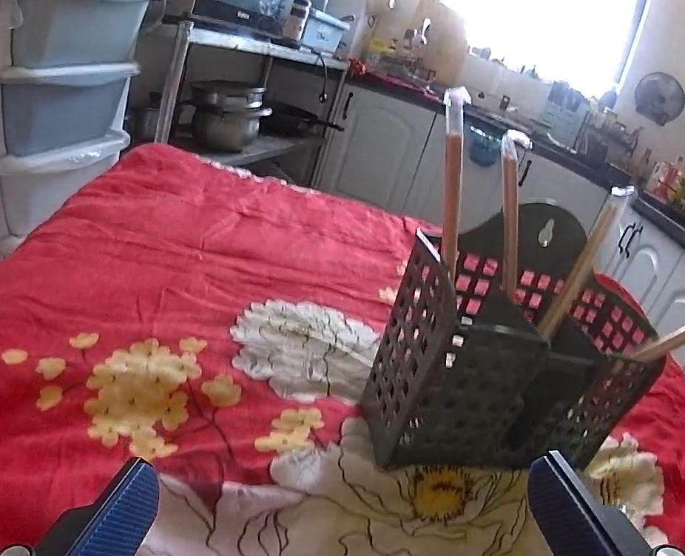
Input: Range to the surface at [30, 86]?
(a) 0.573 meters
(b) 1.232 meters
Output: (a)
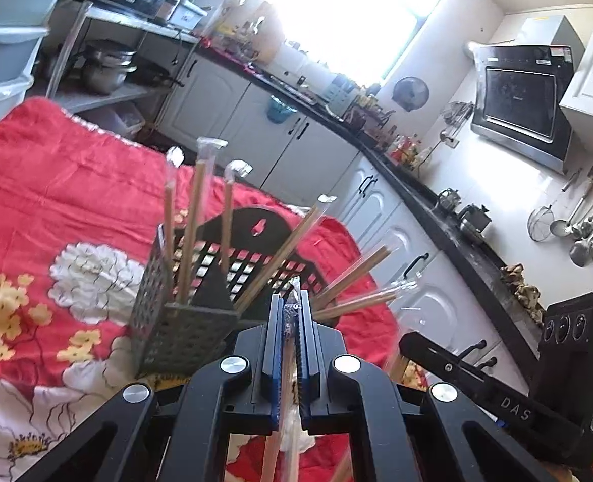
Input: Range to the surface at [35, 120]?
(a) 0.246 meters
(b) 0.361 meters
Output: (b)
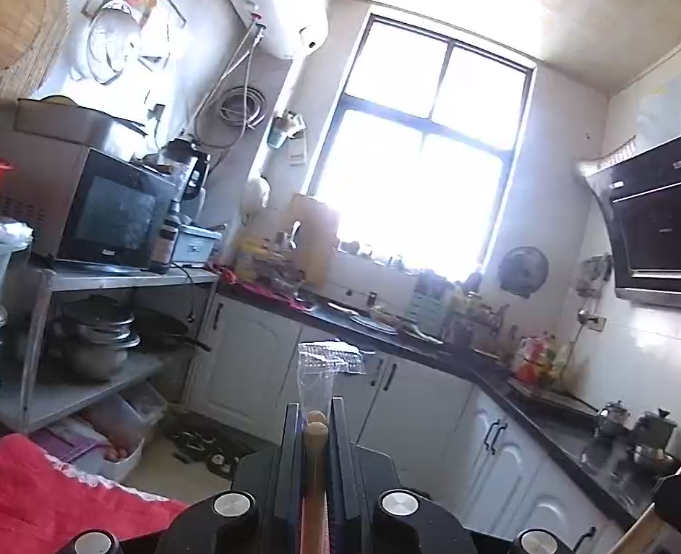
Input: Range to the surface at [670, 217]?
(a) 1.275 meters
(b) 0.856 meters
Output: (a)
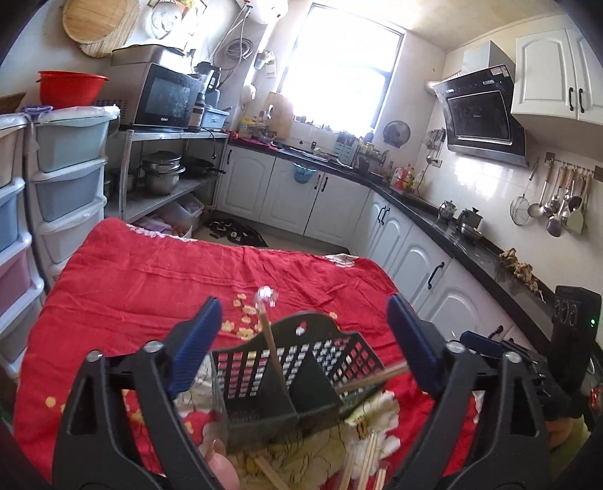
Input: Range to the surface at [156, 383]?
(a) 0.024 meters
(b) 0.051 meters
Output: (b)
